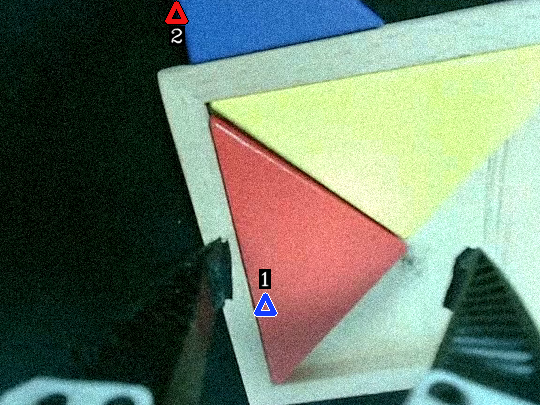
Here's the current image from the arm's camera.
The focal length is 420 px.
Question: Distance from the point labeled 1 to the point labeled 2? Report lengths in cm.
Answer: 8.9cm or so.

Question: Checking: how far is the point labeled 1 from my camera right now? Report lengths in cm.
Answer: It's roughly 13.8cm from the lens.

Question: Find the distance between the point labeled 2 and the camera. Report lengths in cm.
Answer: Approximately 10.6cm.

